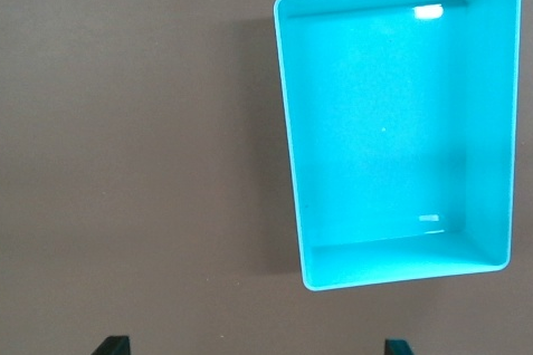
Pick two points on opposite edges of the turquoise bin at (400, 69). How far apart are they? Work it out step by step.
True size ≈ 25.9 cm
Opposite edges: (289, 142), (515, 118)
Size in pixels = √((515 − 289)² + (142 − 118)²) = 227 px
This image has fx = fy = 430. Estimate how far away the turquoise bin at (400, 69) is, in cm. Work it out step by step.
Depth = focal length × true size ÷ size in pixels = 430 × 25.9 ÷ 227 = 49.1 cm
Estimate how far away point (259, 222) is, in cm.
58.1
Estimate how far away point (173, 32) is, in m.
0.512
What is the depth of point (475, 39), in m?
0.501
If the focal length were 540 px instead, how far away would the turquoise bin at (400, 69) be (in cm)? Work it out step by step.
Depth = focal length × true size ÷ size in pixels = 540 × 25.9 ÷ 227 = 61.6 cm
